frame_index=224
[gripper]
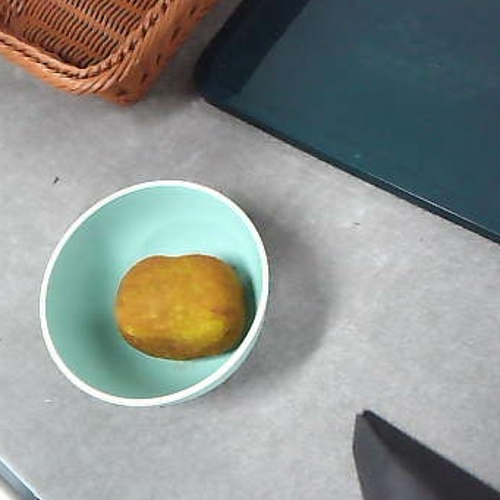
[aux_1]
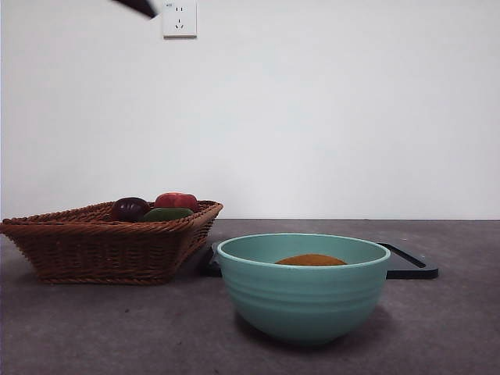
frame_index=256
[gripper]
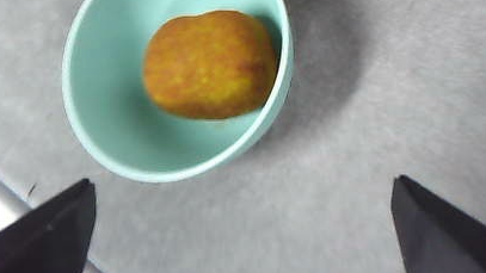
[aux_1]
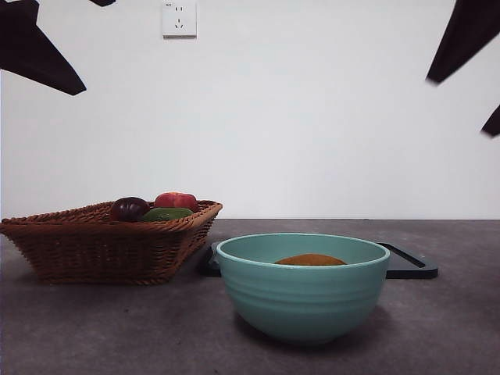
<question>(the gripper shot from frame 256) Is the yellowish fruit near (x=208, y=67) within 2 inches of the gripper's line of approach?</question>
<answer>Yep.</answer>
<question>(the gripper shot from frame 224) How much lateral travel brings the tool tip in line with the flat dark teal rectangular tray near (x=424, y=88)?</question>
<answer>Right by 6 inches.</answer>
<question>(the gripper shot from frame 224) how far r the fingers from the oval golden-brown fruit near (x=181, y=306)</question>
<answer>~8 inches.</answer>
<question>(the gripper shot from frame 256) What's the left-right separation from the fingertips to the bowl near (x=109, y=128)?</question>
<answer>Left by 3 inches.</answer>
